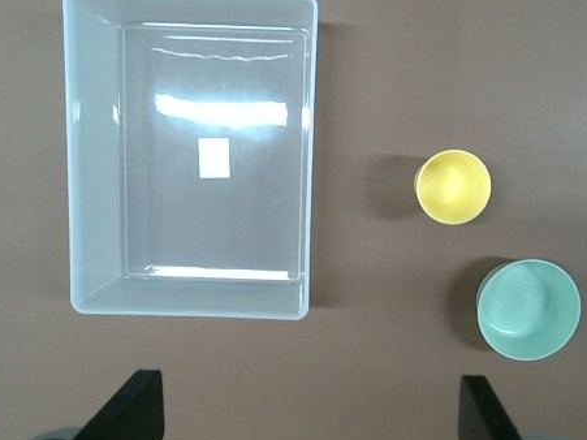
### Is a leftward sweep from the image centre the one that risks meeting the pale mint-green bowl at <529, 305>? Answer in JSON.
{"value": "no"}

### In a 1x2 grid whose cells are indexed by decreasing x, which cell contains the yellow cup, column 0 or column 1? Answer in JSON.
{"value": "column 0"}

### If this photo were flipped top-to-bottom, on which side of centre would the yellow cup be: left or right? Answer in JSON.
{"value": "right"}

